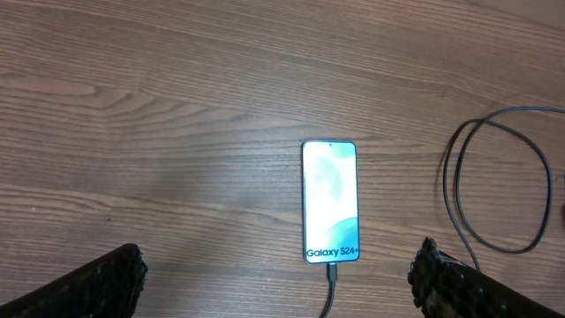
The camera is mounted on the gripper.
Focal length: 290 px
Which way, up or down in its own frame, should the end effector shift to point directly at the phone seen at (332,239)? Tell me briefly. The gripper should go down.
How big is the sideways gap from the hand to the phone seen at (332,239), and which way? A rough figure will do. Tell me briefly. For the phone: 0.06m right.
